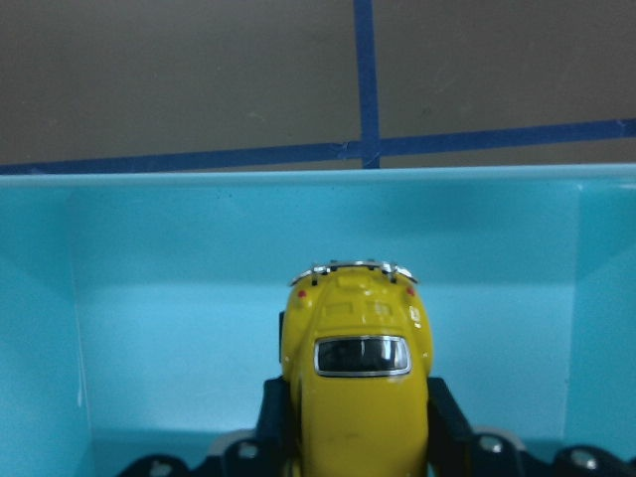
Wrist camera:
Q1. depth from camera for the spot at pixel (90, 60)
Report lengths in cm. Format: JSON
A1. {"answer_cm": 26.9}

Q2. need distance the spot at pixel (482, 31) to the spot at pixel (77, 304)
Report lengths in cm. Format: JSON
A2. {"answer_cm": 28.9}

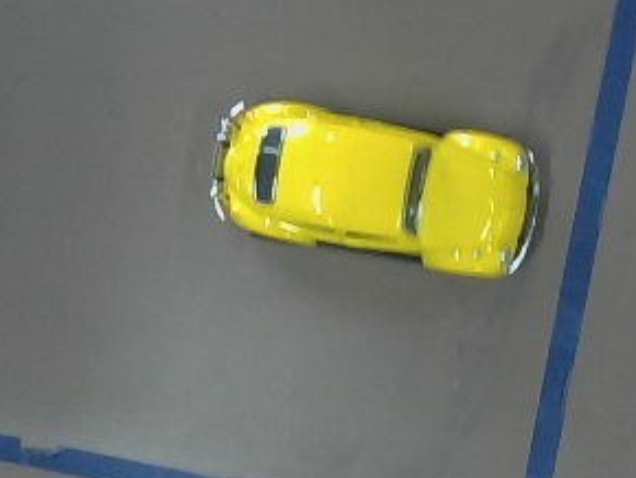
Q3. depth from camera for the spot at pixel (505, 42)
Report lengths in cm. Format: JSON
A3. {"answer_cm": 36.6}

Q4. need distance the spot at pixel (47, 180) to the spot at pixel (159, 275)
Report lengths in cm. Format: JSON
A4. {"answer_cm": 5.3}

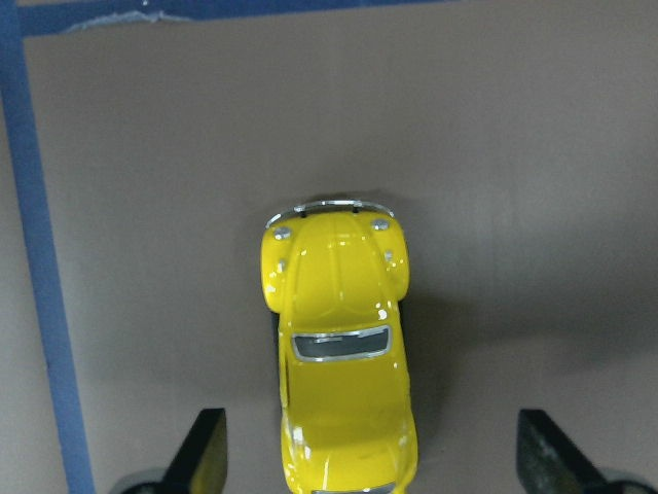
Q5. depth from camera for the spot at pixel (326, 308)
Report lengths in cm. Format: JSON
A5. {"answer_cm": 13.9}

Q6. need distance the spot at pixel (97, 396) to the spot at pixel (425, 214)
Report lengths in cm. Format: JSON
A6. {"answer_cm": 13.7}

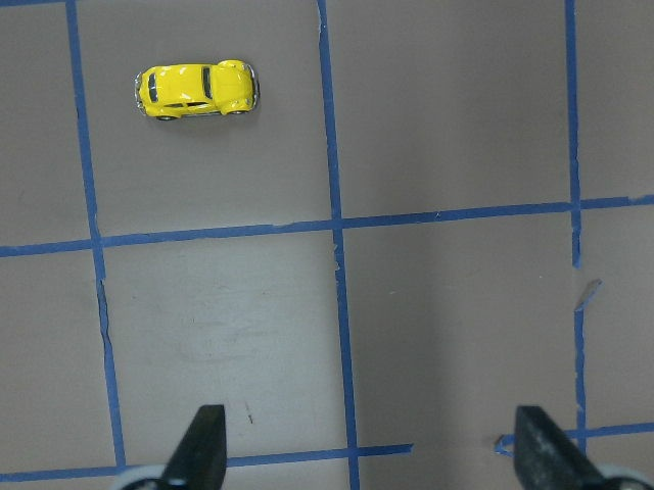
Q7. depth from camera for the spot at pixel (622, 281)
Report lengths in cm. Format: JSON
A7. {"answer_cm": 48.4}

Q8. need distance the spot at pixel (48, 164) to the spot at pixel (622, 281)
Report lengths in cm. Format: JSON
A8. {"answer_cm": 58.5}

